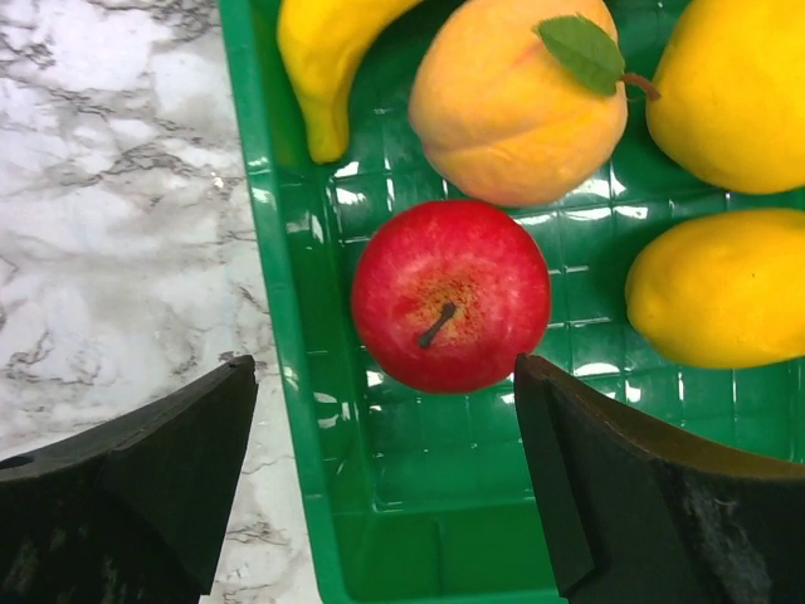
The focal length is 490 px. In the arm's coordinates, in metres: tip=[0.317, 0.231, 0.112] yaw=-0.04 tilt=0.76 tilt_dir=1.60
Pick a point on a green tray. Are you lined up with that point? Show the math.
Green tray: pixel (420, 510)
Where the gripper would land if it went straight down: (395, 353)
Gap right in the image ≈ 0.005 m
Gap up in the image ≈ -0.097 m
Image right, in the arm's axes = (cos(yaw), sin(yaw)) = (cos(-0.04), sin(-0.04)) = (0.999, -0.040)
Image up, in the arm's axes = (-sin(yaw), cos(yaw)) = (0.040, 0.999)
Move = gap right × image right + gap up × image up = 0.005 × (0.999, -0.040) + (-0.097) × (0.040, 0.999) = (0.001, -0.097) m
Target = tip + move = (0.317, 0.231) + (0.001, -0.097) = (0.318, 0.134) m
Distance to move = √(0.001² + (-0.097)²) = 0.097 m
Lined up (within 0.02 m)? 0.097 ≥ 0.02, so no
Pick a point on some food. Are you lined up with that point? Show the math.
Food: pixel (717, 286)
Where the gripper would land if it went straight down: (395, 353)
Gap right in the image ≈ 0.113 m
Gap up in the image ≈ 0.022 m
Image right, in the arm's axes = (cos(yaw), sin(yaw)) = (cos(-0.04), sin(-0.04)) = (0.999, -0.040)
Image up, in the arm's axes = (-sin(yaw), cos(yaw)) = (0.040, 0.999)
Move = gap right × image right + gap up × image up = 0.113 × (0.999, -0.040) + 0.022 × (0.040, 0.999) = (0.114, 0.017) m
Target = tip + move = (0.317, 0.231) + (0.114, 0.017) = (0.431, 0.248) m
Distance to move = √(0.114² + 0.017²) = 0.115 m
Lined up (within 0.02 m)? 0.115 ≥ 0.02, so no
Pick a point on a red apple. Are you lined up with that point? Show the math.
Red apple: pixel (450, 286)
Where the gripper would land if it went straight down: (395, 353)
Gap right in the image ≈ 0.020 m
Gap up in the image ≈ 0.024 m
Image right, in the arm's axes = (cos(yaw), sin(yaw)) = (cos(-0.04), sin(-0.04)) = (0.999, -0.040)
Image up, in the arm's axes = (-sin(yaw), cos(yaw)) = (0.040, 0.999)
Move = gap right × image right + gap up × image up = 0.020 × (0.999, -0.040) + 0.024 × (0.040, 0.999) = (0.021, 0.023) m
Target = tip + move = (0.317, 0.231) + (0.021, 0.023) = (0.338, 0.254) m
Distance to move = √(0.021² + 0.023²) = 0.031 m
Lined up (within 0.02 m)? 0.031 ≥ 0.02, so no
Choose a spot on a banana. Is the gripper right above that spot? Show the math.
Banana: pixel (325, 37)
Where the gripper would land if it went straight down: (395, 353)
Gap right in the image ≈ -0.022 m
Gap up in the image ≈ 0.109 m
Image right, in the arm's axes = (cos(yaw), sin(yaw)) = (cos(-0.04), sin(-0.04)) = (0.999, -0.040)
Image up, in the arm's axes = (-sin(yaw), cos(yaw)) = (0.040, 0.999)
Move = gap right × image right + gap up × image up = -0.022 × (0.999, -0.040) + 0.109 × (0.040, 0.999) = (-0.018, 0.110) m
Target = tip + move = (0.317, 0.231) + (-0.018, 0.110) = (0.299, 0.341) m
Distance to move = √((-0.018)² + 0.110²) = 0.111 m
Lined up (within 0.02 m)? 0.111 ≥ 0.02, so no
